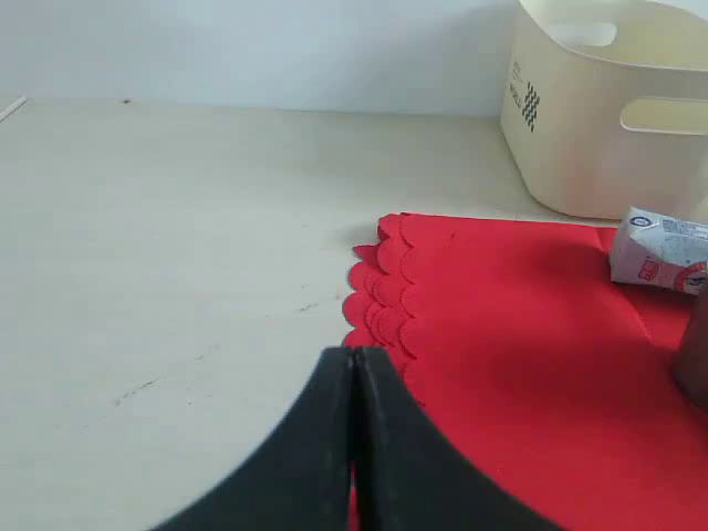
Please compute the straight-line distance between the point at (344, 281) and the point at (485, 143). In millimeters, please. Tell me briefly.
Roughly 289 mm.
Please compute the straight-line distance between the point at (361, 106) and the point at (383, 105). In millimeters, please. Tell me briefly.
Roughly 27 mm.
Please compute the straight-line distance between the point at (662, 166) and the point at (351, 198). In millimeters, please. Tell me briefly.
Roughly 257 mm.
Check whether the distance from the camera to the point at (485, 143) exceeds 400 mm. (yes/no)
yes
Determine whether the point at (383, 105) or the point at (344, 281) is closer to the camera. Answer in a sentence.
The point at (344, 281) is closest.
